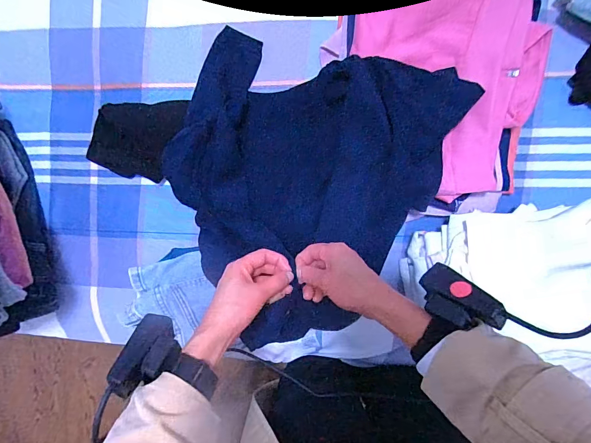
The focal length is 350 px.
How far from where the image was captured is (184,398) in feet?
0.953

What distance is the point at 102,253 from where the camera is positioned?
624 millimetres

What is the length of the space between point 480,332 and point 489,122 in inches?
11.70

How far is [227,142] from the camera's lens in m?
0.533

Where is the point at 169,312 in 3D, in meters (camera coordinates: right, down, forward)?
(-0.197, 0.142, 0.546)

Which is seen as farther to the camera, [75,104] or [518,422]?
[75,104]

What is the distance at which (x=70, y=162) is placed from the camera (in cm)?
61.9

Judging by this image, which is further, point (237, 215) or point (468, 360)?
point (237, 215)

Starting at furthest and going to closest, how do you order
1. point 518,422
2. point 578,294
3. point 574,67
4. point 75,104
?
point 75,104 > point 574,67 > point 578,294 > point 518,422

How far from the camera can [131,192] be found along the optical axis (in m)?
0.606

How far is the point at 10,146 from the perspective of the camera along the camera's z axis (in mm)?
603

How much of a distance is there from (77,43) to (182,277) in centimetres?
43.2

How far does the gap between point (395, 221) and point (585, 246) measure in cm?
23.1

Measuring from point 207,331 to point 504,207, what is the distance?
458 millimetres

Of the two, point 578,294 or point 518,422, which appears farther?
point 578,294

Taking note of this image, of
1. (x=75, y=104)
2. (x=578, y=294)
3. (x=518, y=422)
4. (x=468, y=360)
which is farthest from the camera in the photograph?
(x=75, y=104)

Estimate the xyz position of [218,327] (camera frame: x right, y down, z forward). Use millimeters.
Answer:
(-75, 103, 340)

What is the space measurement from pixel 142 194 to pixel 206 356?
14.80 inches

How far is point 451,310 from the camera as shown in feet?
0.966

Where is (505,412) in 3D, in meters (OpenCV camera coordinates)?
(0.148, 0.134, 0.245)

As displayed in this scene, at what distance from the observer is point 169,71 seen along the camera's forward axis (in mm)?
604

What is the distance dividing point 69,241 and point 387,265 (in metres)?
0.560

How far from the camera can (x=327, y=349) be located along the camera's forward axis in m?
0.617
